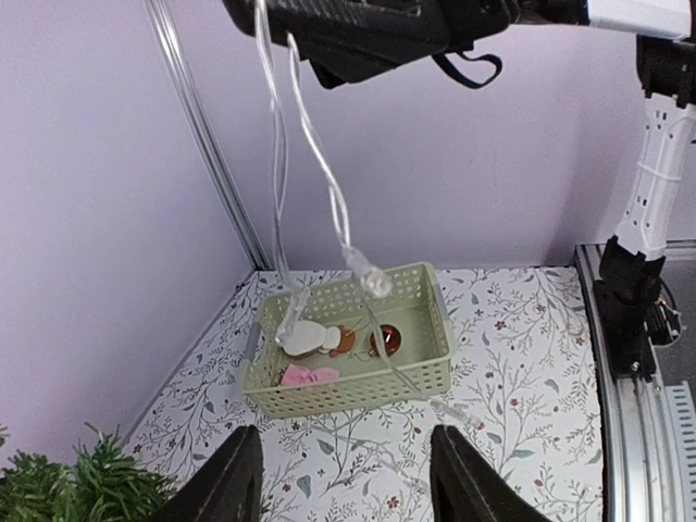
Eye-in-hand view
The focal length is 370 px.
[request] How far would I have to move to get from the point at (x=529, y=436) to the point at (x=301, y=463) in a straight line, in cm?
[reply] 29.1 cm.
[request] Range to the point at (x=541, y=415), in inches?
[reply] 15.4 in.
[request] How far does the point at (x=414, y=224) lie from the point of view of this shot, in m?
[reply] 0.731 m.
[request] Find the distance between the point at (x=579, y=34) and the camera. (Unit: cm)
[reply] 42.6 cm.
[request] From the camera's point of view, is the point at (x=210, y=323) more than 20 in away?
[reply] Yes.
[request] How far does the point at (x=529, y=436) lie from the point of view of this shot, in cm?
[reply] 37.6 cm.
